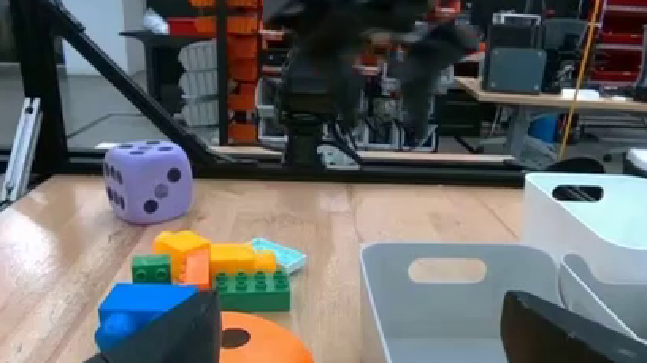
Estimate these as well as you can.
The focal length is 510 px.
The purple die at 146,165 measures 9.4 cm across.
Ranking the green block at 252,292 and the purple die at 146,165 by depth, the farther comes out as the purple die.
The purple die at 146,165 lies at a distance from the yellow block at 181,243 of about 14.4 cm.
